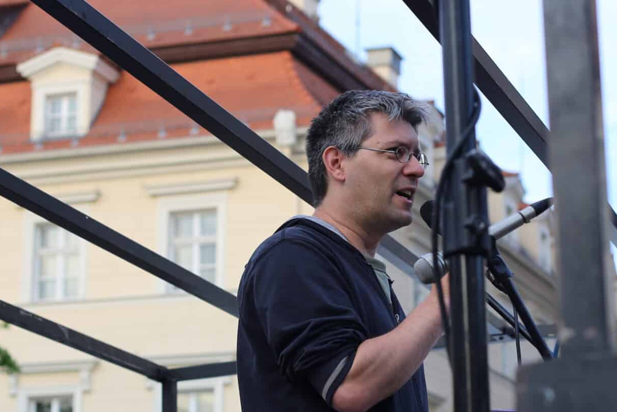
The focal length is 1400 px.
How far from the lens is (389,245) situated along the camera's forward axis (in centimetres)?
416

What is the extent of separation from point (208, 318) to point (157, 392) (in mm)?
1513

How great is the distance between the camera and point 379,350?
2281 mm

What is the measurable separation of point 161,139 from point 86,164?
4.96 ft

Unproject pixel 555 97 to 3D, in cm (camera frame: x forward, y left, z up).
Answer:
(139, -25, 11)

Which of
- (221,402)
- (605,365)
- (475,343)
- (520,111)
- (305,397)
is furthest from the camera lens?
(221,402)

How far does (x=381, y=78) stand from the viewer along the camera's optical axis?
30693 millimetres

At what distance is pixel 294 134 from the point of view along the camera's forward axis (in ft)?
75.8

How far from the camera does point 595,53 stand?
4.63 ft

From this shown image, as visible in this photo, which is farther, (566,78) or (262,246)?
(262,246)

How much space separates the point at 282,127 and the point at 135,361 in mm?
18521

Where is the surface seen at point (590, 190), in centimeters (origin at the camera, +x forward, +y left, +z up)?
(136, -28, 2)

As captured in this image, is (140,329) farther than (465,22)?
Yes

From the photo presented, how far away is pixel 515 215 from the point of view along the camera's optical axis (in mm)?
2004

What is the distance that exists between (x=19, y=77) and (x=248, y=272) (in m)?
24.6

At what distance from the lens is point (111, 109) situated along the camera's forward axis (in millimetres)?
25360

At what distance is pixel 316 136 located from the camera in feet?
9.15

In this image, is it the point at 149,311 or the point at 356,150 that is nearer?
the point at 356,150

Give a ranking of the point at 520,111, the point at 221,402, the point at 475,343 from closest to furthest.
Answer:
the point at 475,343, the point at 520,111, the point at 221,402

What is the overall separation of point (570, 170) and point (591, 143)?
0.03 meters

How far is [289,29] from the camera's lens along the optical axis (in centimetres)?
2482

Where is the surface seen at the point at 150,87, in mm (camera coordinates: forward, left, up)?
(3150, 349, 262)

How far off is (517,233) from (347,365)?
31.4 meters
